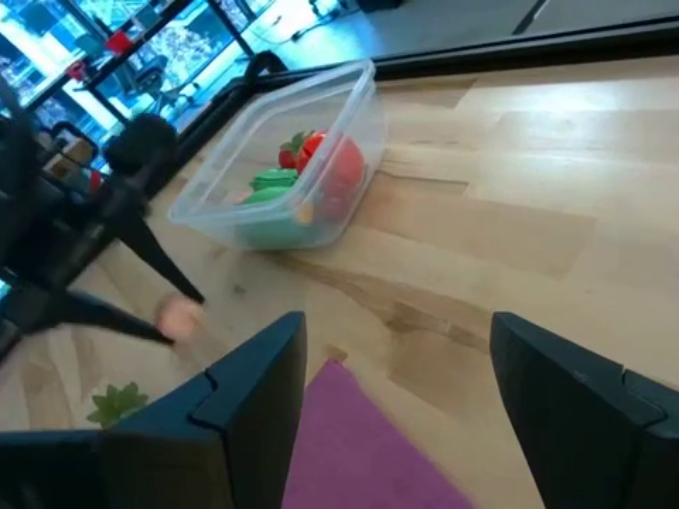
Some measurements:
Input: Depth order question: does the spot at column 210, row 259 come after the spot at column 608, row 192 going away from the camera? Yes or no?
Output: Yes
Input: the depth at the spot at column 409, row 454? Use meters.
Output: Maybe 0.209 m.
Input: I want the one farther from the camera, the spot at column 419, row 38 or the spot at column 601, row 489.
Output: The spot at column 419, row 38 lies farther out.
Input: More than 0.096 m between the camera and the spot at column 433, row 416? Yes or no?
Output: Yes
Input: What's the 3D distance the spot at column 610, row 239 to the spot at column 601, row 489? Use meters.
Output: 0.188 m or so.
